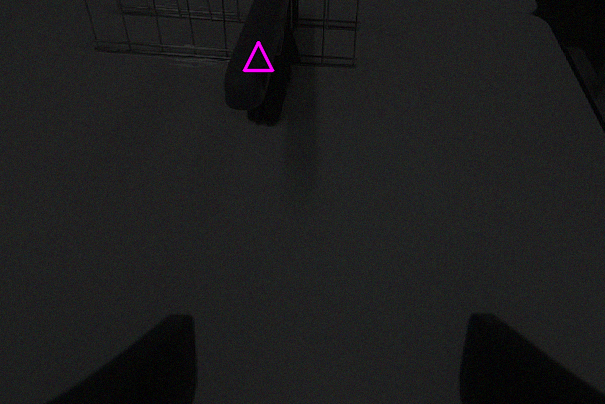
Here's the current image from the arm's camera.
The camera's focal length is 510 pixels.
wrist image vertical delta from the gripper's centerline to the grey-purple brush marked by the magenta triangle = 5 cm up
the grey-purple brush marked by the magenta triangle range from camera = 37 cm
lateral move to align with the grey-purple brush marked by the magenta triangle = 4 cm left
